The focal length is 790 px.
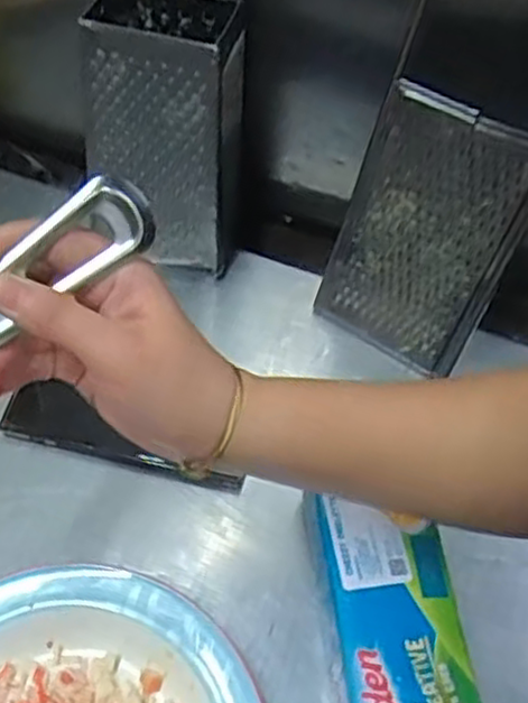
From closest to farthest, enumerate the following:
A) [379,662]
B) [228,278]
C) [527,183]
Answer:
1. [379,662]
2. [527,183]
3. [228,278]

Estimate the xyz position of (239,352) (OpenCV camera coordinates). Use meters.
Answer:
(-0.019, 0.002, 0.568)

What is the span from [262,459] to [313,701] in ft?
0.576

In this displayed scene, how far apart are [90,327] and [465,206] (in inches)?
11.07

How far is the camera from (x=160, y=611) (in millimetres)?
432

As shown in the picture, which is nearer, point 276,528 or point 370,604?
point 370,604

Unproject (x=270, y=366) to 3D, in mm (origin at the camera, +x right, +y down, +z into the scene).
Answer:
(3, 11, 570)

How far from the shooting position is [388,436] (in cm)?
35.5

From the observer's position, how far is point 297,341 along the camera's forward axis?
22.91 inches

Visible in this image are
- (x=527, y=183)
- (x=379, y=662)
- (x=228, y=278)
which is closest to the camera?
(x=379, y=662)

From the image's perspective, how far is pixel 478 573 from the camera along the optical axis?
19.39 inches

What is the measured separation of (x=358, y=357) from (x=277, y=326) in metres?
0.063

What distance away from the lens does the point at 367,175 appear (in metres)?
0.523

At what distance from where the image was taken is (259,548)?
48.4 centimetres

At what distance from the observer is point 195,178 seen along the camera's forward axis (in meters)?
0.540

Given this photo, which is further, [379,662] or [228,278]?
[228,278]

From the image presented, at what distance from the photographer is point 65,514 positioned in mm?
494

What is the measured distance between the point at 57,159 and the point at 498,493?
50.3 cm

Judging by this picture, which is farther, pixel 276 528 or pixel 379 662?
pixel 276 528

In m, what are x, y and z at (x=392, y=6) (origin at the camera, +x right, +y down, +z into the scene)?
(0.114, -0.312, 0.750)

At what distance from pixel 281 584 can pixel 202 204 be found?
0.263 m

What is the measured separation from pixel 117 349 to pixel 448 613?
0.788ft

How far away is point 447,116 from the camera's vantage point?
0.471 meters
